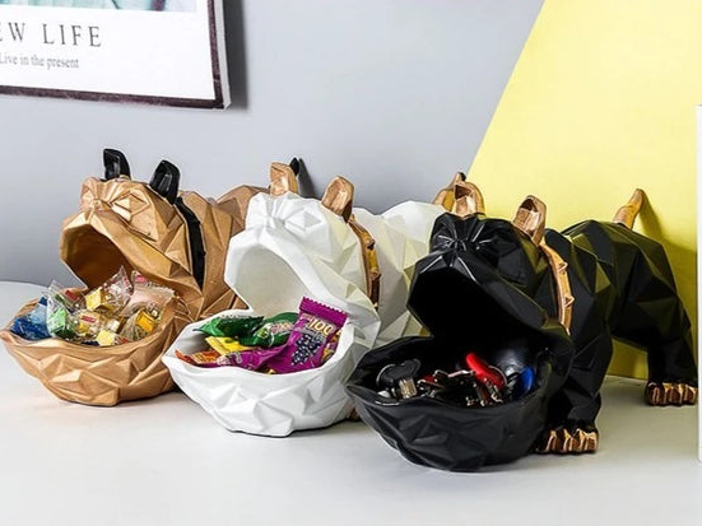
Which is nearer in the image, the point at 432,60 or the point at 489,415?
the point at 489,415

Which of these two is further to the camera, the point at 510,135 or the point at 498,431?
the point at 510,135

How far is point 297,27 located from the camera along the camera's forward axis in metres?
1.21

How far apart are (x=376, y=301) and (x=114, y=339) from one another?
0.20 metres

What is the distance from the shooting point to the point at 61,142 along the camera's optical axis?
137 cm

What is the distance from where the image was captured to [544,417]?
2.99 ft

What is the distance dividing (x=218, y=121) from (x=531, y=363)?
469 mm

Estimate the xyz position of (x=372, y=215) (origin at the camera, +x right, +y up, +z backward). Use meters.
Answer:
(0.02, 0.04, -1.09)

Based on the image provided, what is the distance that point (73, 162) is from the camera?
1366 millimetres

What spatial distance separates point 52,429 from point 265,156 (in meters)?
0.35

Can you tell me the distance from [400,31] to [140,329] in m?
0.33

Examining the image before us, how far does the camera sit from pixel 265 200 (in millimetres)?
1014

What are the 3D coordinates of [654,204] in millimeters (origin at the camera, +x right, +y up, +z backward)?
(230, 45, -1062)

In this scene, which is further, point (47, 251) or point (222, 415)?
point (47, 251)

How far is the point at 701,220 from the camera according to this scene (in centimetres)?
88

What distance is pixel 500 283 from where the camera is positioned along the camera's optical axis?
0.85 m

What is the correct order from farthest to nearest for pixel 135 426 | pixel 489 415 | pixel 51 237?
pixel 51 237 > pixel 135 426 > pixel 489 415

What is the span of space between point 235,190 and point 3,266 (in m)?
0.40

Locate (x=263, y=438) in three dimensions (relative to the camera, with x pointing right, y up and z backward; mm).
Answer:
(-62, -124, -981)

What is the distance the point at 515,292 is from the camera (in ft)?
2.81

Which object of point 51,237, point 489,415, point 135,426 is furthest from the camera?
point 51,237

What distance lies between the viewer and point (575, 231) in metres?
0.99

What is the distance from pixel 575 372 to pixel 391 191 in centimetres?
32
